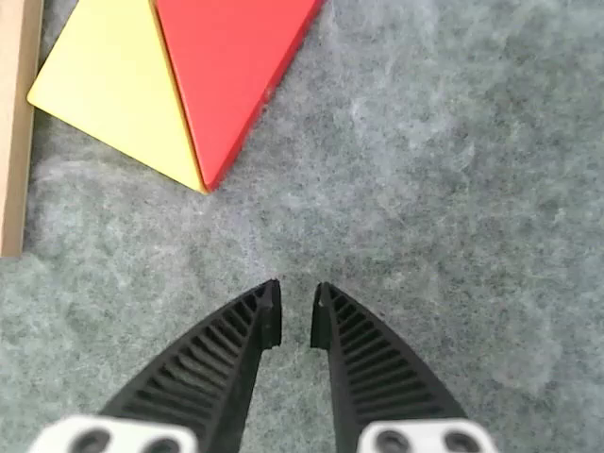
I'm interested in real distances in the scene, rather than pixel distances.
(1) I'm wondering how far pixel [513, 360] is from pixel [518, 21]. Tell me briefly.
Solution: 0.107 metres
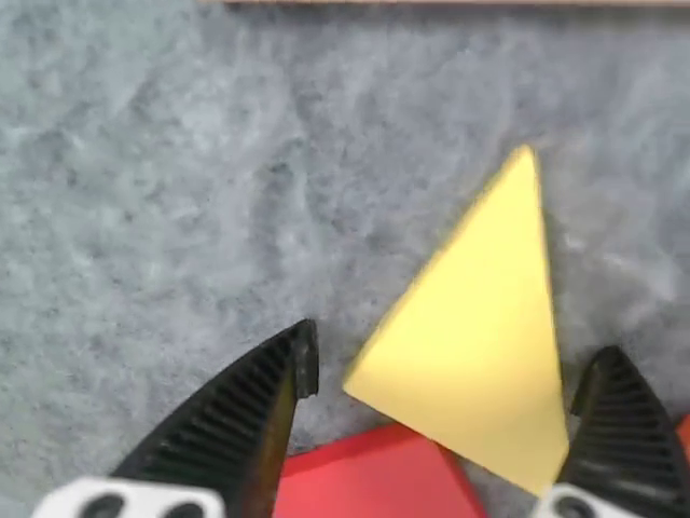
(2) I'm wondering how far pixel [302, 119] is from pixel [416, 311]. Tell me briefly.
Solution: 0.048 metres
